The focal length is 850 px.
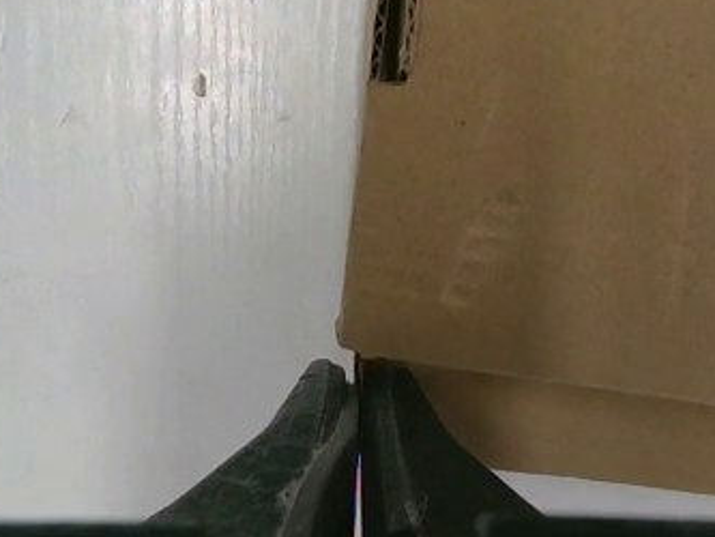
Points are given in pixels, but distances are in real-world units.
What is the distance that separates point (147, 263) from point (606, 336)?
95 millimetres

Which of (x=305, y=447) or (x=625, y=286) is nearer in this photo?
(x=305, y=447)

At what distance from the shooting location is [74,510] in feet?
0.606

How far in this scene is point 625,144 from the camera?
116mm

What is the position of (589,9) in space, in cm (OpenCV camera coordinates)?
(3.1, -3.4, 11.2)

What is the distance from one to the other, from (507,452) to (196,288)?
0.071 metres

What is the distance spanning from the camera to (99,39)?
0.544ft

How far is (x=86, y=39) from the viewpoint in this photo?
0.166 meters

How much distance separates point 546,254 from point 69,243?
0.334ft

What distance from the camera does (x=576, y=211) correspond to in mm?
118

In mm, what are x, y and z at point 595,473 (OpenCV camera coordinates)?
(47, 41, 166)

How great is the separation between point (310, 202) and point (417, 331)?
52 millimetres

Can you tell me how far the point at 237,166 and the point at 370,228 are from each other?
56 mm

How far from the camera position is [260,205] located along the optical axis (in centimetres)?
16.8

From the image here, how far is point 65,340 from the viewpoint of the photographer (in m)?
0.178

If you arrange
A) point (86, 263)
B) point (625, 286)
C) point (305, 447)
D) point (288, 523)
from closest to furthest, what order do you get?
point (288, 523)
point (305, 447)
point (625, 286)
point (86, 263)

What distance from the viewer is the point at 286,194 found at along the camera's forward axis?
167mm

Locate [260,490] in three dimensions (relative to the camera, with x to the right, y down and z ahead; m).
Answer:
(-0.010, 0.023, 0.087)

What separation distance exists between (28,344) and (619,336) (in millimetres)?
122

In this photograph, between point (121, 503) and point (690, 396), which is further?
point (121, 503)

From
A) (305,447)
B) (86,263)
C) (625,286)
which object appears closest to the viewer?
(305,447)

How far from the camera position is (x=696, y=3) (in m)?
0.111

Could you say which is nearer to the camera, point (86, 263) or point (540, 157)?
point (540, 157)
